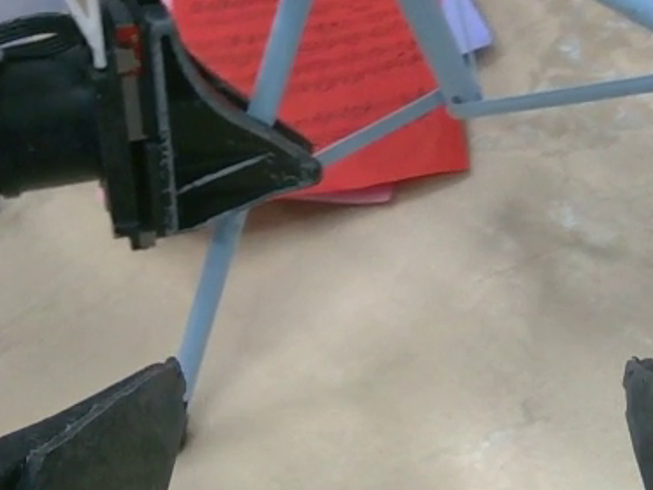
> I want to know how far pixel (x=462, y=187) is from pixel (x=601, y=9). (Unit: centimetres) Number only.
16.3
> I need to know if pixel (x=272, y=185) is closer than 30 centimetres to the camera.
no
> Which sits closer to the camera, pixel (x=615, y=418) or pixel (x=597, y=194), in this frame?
pixel (x=615, y=418)
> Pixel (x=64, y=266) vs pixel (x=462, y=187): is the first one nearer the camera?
no
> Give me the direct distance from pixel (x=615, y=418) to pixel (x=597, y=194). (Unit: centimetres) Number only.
13.2
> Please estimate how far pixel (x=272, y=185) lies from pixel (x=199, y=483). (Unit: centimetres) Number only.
18.9
